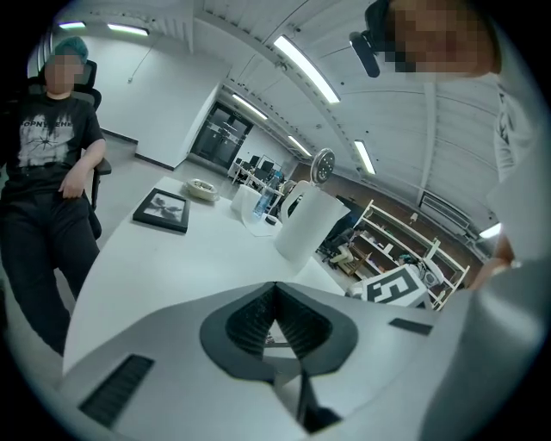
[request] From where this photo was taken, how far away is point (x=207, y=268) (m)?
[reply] 0.210
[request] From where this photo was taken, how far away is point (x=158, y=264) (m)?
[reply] 0.154
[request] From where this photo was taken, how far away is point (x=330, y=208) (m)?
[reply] 0.343
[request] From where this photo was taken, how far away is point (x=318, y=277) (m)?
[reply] 0.394
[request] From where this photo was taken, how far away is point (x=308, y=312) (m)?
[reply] 0.074
